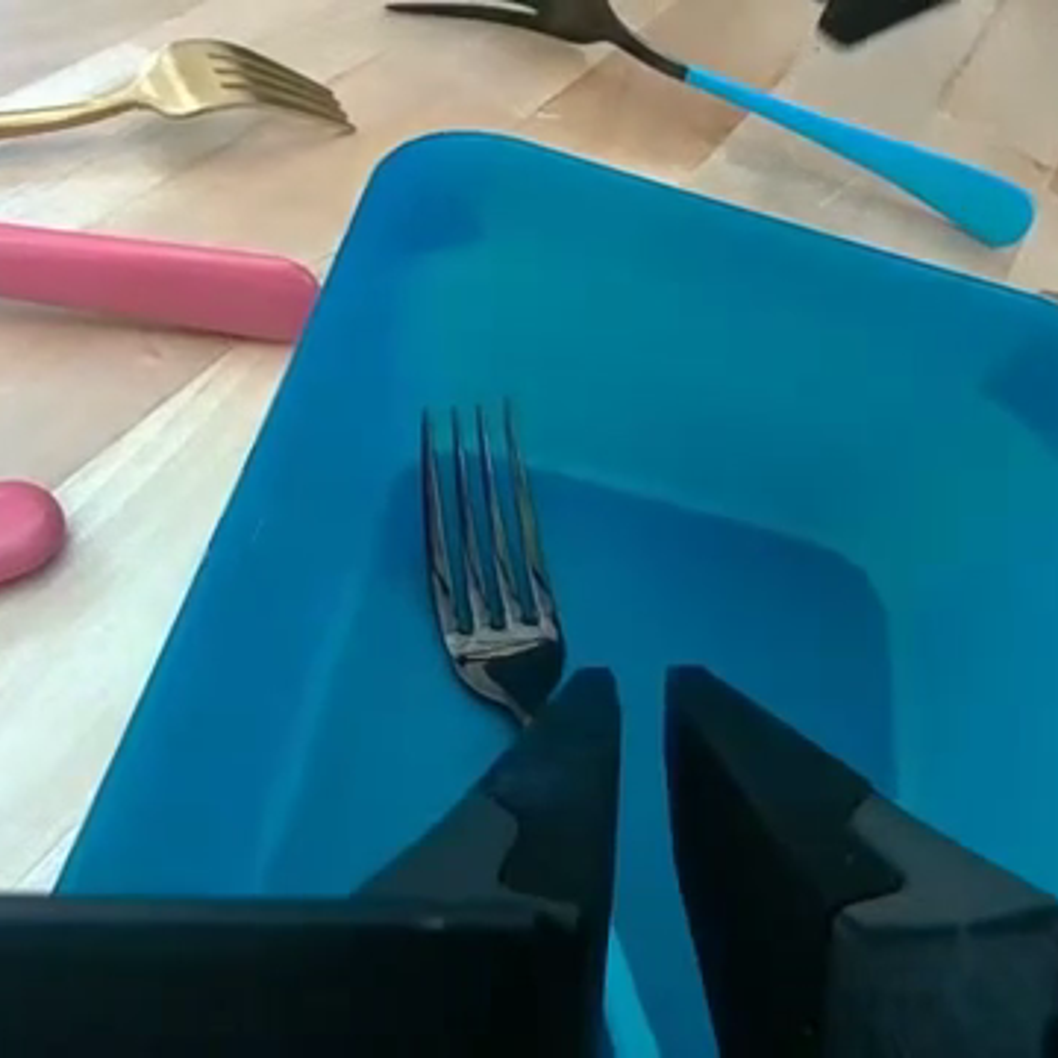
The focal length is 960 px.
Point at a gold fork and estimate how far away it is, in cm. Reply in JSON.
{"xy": [201, 74], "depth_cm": 22.7}
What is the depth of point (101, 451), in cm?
18.1
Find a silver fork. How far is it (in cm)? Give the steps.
Location: (501, 630)
Endpoints: (430, 578), (542, 553)
Size in the image = sqrt((542 - 430)^2 + (578 - 553)^2) = 115 px
Actual size: about 2.2 cm
Distance from the camera = focal length * actual size / size in the image = 960 * 2.2 / 115 = 18.4 cm
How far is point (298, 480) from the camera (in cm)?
14.2
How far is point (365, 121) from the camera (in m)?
0.255
